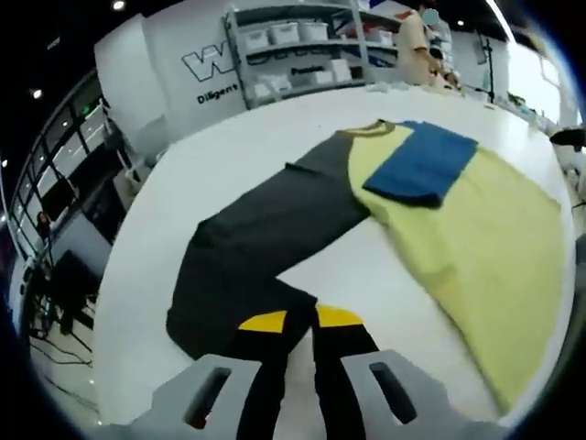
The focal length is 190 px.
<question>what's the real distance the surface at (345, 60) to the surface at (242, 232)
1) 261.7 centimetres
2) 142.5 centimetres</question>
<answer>1</answer>
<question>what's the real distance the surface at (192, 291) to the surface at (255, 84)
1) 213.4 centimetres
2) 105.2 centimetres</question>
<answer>1</answer>
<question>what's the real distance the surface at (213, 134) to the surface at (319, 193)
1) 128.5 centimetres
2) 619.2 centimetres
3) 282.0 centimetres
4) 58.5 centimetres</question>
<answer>4</answer>
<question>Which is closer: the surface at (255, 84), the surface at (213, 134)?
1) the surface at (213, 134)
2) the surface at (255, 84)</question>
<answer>1</answer>
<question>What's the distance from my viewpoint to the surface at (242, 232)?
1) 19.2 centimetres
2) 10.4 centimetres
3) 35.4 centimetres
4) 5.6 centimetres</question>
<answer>1</answer>
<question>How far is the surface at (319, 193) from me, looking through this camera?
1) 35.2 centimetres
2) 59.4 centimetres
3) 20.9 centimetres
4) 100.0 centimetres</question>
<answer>3</answer>
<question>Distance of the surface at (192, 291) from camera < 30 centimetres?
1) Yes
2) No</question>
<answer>1</answer>
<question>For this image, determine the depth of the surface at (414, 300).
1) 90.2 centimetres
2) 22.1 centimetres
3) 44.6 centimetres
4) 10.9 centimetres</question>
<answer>4</answer>
